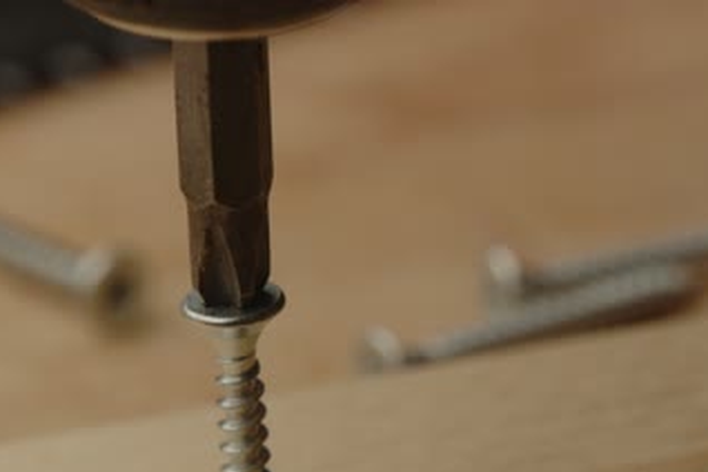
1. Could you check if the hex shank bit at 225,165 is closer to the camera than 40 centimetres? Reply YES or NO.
YES
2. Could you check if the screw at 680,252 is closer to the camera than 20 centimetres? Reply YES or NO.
NO
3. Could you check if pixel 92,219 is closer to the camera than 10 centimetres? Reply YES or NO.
NO
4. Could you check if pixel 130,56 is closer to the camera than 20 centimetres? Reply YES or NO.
NO
